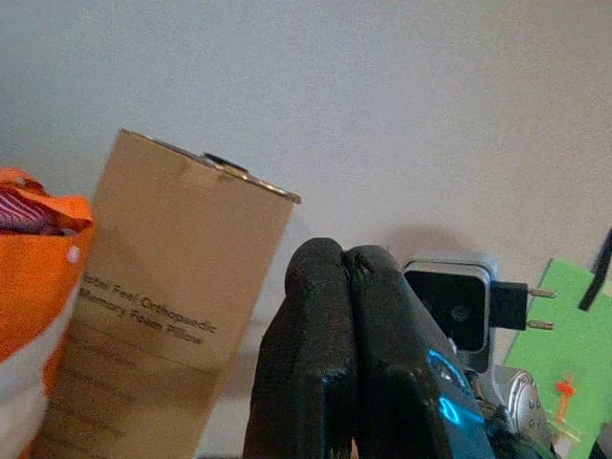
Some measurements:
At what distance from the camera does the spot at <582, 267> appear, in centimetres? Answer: Approx. 61.0 centimetres
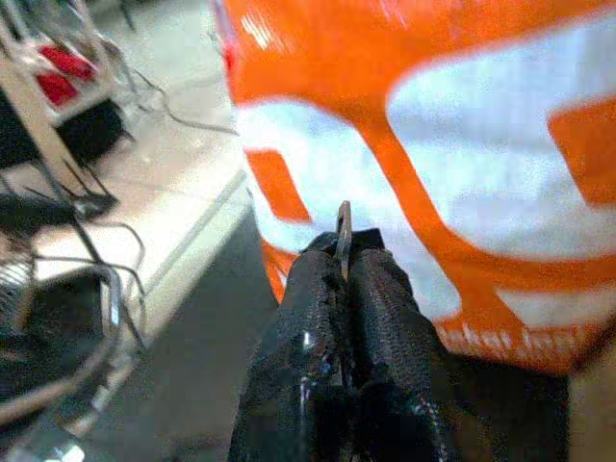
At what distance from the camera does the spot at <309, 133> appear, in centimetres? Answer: Approx. 23.7 centimetres
